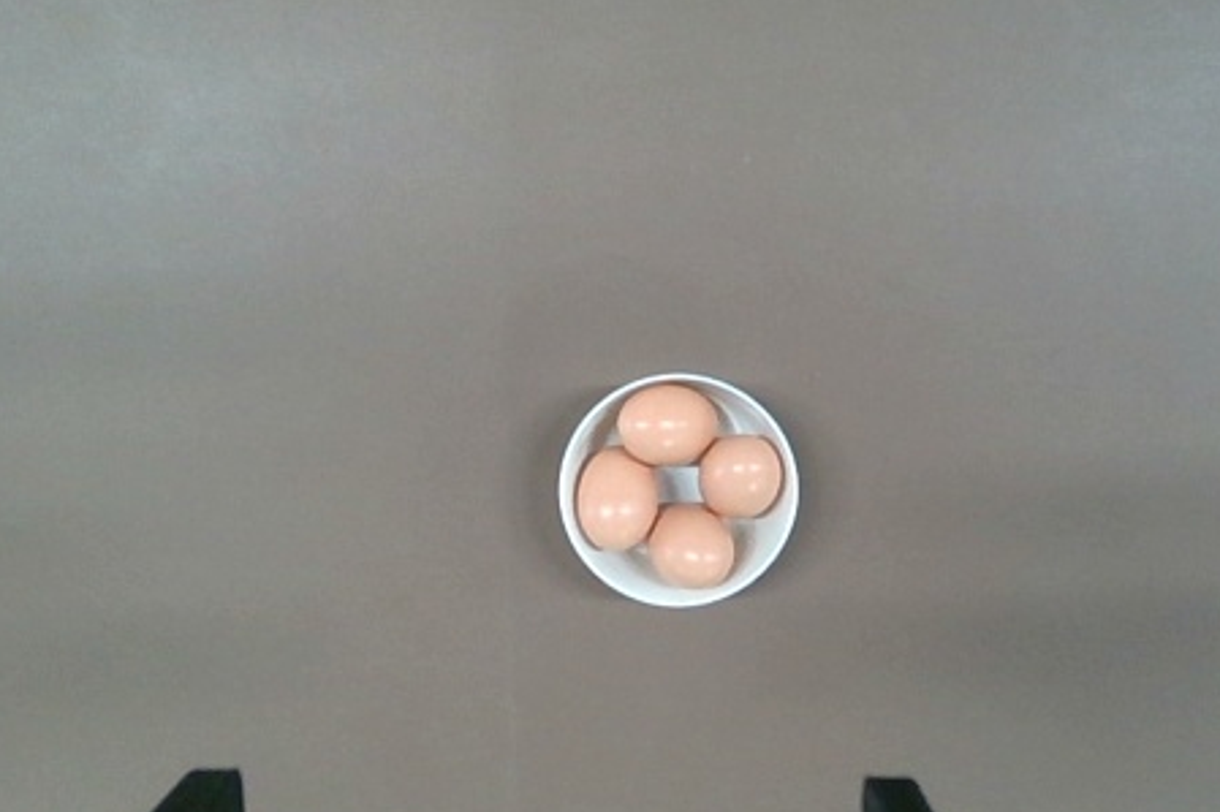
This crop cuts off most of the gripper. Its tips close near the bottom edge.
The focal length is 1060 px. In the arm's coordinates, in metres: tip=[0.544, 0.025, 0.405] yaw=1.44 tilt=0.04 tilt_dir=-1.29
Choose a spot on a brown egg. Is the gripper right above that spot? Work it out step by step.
Brown egg: pixel (664, 419)
Going straight down, the gripper lands at: (631, 440)
Offset right in the image: about 0.016 m
Offset up in the image: about 0.011 m
Image right, in the arm's axes = (cos(yaw), sin(yaw)) = (cos(1.44), sin(1.44)) = (0.130, 0.991)
Image up, in the arm's axes = (-sin(yaw), cos(yaw)) = (-0.991, 0.130)
Move = offset right * image right + offset up * image up = 0.016 * (0.130, 0.991) + 0.011 * (-0.991, 0.130) = (-0.009, 0.017) m
New position = tip + move = (0.544, 0.025) + (-0.009, 0.017) = (0.535, 0.042) m
Length of the move = sqrt((-0.009)^2 + 0.017^2) = 0.019 m
Lined up (within 0.02 m)? 0.019 < 0.02, so yes
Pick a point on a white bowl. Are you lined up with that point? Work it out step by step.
White bowl: pixel (762, 536)
Going straight down, the gripper lands at: (631, 440)
Offset right in the image: about 0.065 m
Offset up in the image: about -0.052 m
Image right, in the arm's axes = (cos(yaw), sin(yaw)) = (cos(1.44), sin(1.44)) = (0.130, 0.991)
Image up, in the arm's axes = (-sin(yaw), cos(yaw)) = (-0.991, 0.130)
Move = offset right * image right + offset up * image up = 0.065 * (0.130, 0.991) + (-0.052) * (-0.991, 0.130) = (0.060, 0.058) m
New position = tip + move = (0.544, 0.025) + (0.060, 0.058) = (0.604, 0.083) m
Length of the move = sqrt(0.060^2 + 0.058^2) = 0.083 m
Lined up (within 0.02 m)? 0.083 >= 0.02, so no
